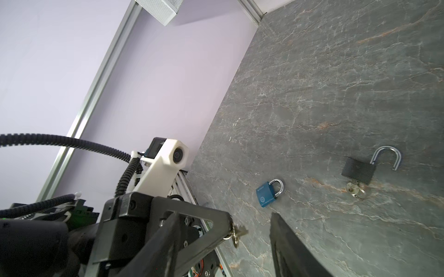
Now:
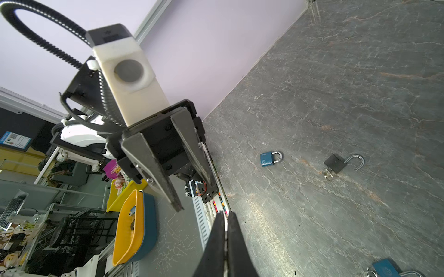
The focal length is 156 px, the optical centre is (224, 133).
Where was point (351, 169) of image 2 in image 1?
[386, 170]
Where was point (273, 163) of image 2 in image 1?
[275, 197]
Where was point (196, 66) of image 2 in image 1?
[164, 114]
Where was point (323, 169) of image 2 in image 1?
[346, 184]
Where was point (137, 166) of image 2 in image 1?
moved
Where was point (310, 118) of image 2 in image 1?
[300, 122]
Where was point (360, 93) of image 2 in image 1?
[345, 72]
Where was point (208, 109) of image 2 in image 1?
[191, 155]
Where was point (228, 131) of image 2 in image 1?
[214, 172]
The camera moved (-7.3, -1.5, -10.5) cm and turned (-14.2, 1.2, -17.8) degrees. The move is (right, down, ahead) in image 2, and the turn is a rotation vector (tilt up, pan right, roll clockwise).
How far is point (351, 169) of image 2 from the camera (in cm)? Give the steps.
Match in image 1: (386, 170)
Lens distortion: small
Without the rotation = (386, 170) rotated by (14.2, -1.2, 17.8) degrees = (358, 174)
Shift in x = 358 − 351 = 7 px, too small to triangulate
Estimated depth ≈ 33.4 cm
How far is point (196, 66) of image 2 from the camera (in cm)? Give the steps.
Match in image 1: (164, 114)
Lens distortion: small, but non-square pixels can throw off triangulation
Estimated depth ≈ 65.0 cm
